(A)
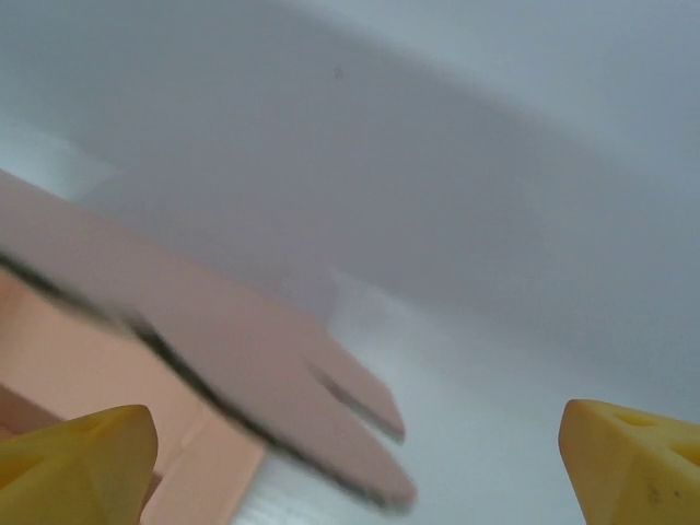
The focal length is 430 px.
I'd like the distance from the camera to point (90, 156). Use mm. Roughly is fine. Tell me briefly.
I'd say 217 mm.
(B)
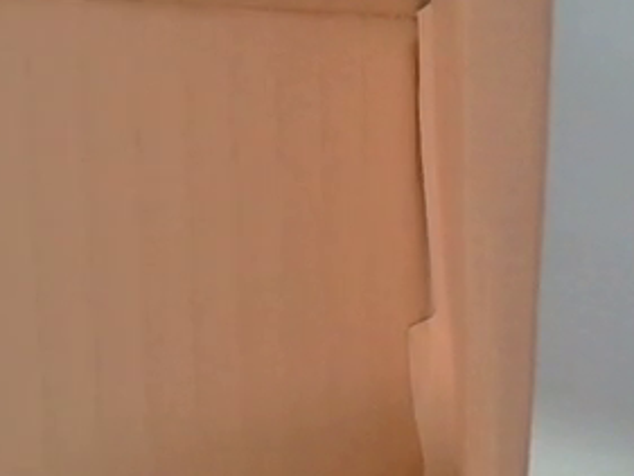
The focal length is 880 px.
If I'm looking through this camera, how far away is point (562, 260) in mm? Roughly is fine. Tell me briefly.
Depth: 247 mm.
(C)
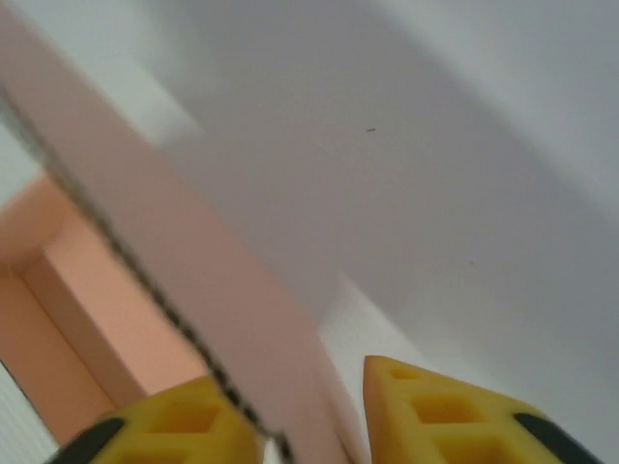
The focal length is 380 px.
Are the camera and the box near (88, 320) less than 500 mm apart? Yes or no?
Yes.
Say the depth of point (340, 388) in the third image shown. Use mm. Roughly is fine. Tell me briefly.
Maybe 198 mm.
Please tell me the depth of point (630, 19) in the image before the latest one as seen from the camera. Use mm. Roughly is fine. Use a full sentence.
The camera is 269 mm from point (630, 19) in the image before the latest one.
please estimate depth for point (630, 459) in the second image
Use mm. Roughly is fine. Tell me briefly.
It's roughly 221 mm from the lens.
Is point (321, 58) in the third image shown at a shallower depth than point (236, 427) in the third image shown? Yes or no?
No.
